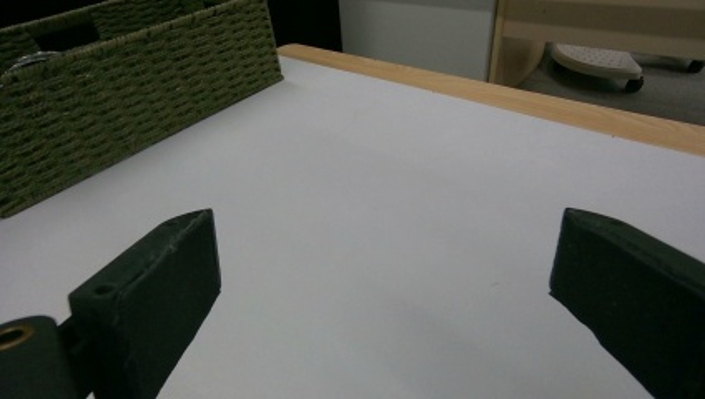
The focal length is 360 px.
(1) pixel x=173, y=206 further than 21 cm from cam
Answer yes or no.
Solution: Yes
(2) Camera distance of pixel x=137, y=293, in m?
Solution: Pixel x=137, y=293 sits about 0.063 m away.
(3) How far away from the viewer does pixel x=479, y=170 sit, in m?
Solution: Looks like 0.329 m.
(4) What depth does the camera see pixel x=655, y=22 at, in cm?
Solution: I'd estimate 107.1 cm.
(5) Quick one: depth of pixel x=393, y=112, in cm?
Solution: About 42.9 cm.
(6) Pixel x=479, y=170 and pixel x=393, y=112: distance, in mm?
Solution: Somewhere around 143 mm.
